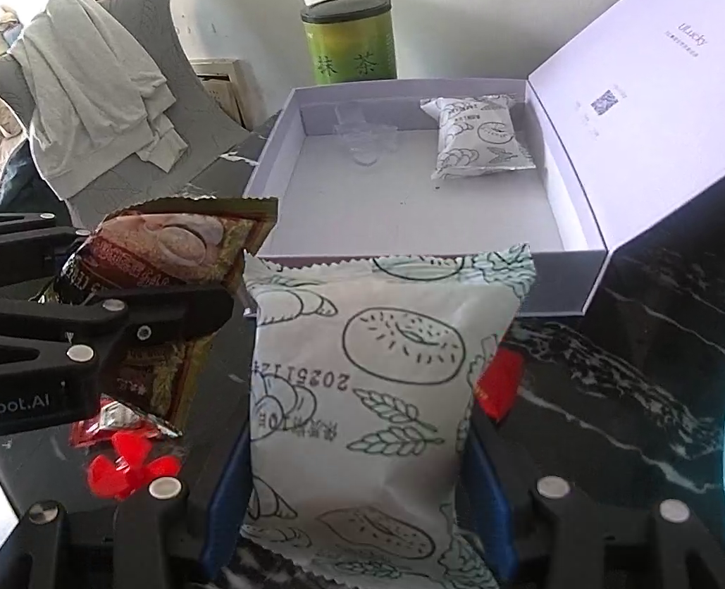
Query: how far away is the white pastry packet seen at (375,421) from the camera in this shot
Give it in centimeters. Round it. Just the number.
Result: 9
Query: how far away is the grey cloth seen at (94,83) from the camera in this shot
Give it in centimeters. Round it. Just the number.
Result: 68
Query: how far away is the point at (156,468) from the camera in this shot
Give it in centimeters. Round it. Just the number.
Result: 21
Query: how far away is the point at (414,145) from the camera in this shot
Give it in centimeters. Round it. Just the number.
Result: 38
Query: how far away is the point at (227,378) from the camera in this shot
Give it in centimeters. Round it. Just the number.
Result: 26
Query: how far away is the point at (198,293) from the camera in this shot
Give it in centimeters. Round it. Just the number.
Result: 14
